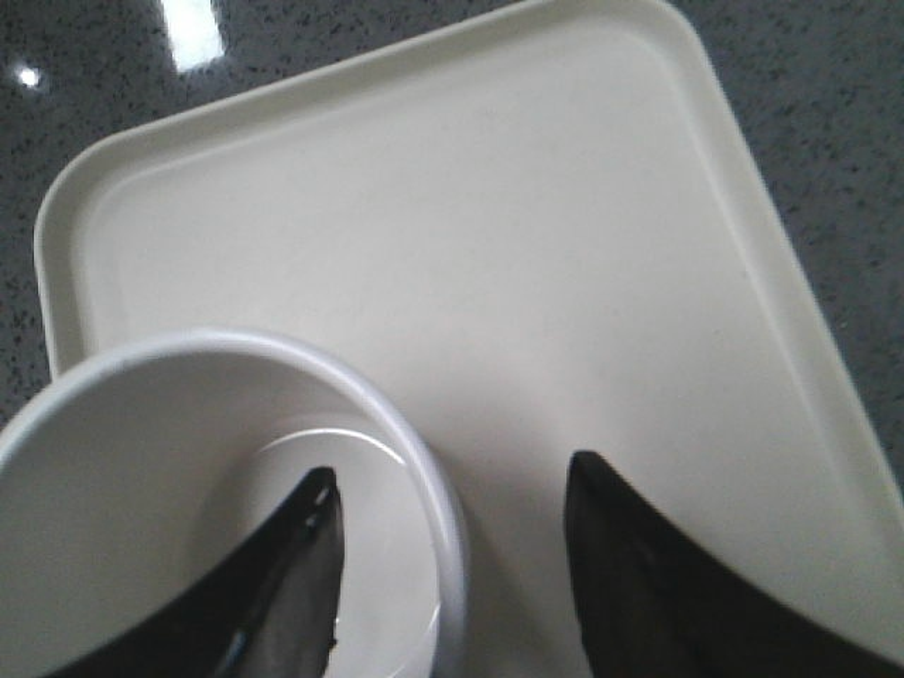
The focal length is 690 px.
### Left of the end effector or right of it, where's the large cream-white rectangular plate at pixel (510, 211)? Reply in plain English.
From what I can see, right.

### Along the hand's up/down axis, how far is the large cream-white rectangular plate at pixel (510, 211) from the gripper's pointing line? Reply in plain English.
Should be 2.5 cm up.

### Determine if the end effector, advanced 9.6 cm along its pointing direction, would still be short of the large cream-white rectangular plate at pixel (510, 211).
yes

